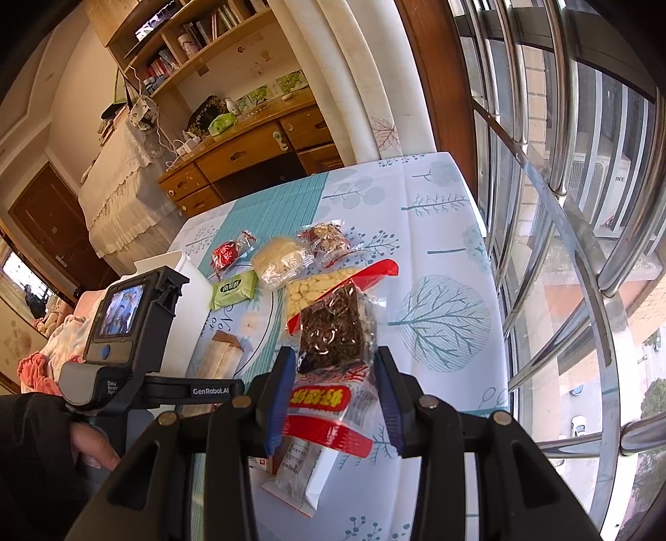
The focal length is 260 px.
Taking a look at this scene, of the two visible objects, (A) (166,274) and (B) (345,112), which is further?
(B) (345,112)

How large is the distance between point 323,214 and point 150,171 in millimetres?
1377

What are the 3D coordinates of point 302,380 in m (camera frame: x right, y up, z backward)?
(-0.014, -0.043, -0.111)

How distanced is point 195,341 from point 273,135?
2.692 feet

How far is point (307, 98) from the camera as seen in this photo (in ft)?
2.370

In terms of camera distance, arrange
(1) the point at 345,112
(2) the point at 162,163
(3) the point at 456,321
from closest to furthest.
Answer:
(3) the point at 456,321, (1) the point at 345,112, (2) the point at 162,163

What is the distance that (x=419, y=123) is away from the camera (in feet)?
1.061

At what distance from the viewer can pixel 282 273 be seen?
0.268 m

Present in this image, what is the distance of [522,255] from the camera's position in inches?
24.25

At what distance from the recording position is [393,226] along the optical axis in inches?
11.92

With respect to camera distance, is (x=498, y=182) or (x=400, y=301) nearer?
(x=400, y=301)

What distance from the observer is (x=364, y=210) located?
33.9 cm

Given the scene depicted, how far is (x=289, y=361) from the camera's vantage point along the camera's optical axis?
0.104 metres

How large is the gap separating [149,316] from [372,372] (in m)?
0.143

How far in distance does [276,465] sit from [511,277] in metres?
0.670

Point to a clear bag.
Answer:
(333,375)

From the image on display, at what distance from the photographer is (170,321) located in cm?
15.7

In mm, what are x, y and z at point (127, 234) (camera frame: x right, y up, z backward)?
(-1450, 367, -1333)
